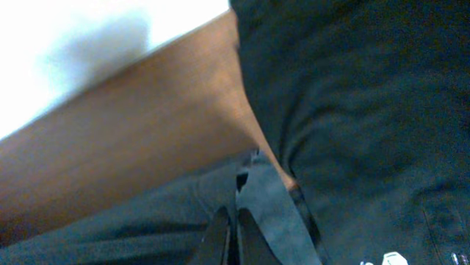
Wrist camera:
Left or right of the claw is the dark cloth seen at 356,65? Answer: Looks like right.
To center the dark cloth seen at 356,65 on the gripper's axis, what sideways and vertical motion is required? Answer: Move 14.0 centimetres to the right and 2.8 centimetres up.
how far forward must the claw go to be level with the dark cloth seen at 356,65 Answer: It's 20.7 centimetres.
